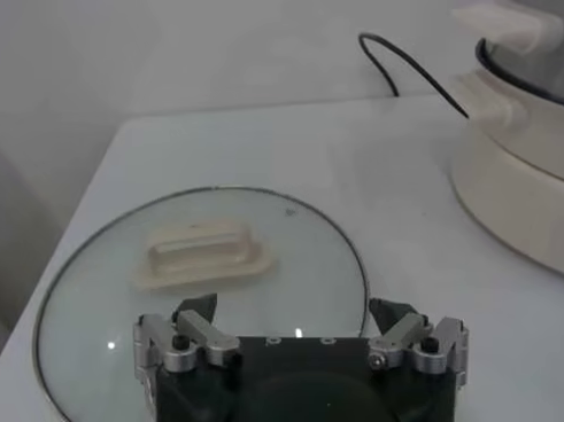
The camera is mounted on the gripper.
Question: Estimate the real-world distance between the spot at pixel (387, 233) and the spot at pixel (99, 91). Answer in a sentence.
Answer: The spot at pixel (99, 91) lies at a distance from the spot at pixel (387, 233) of about 48.7 cm.

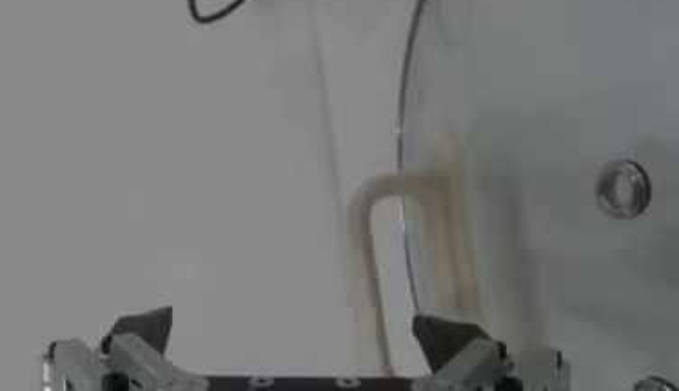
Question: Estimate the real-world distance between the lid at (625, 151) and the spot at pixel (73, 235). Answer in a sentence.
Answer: The spot at pixel (73, 235) lies at a distance from the lid at (625, 151) of about 51.3 cm.

